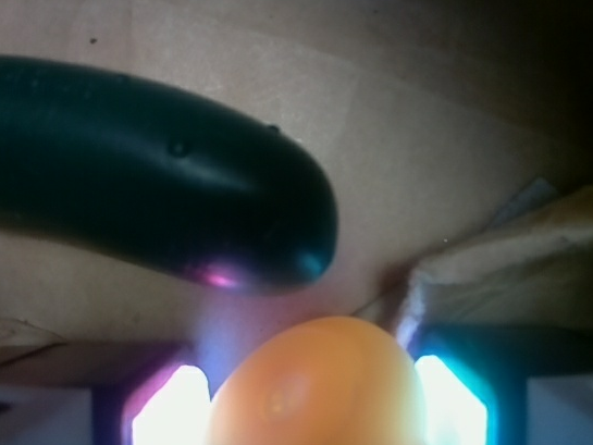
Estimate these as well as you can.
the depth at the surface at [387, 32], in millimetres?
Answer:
~61 mm.
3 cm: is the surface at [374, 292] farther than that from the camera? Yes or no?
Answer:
Yes.
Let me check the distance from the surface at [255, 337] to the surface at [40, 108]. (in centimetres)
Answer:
~4.5 cm.
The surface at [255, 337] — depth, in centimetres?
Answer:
~6.1 cm.
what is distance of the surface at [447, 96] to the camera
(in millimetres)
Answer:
~63 mm.
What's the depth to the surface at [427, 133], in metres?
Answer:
~0.063 m.
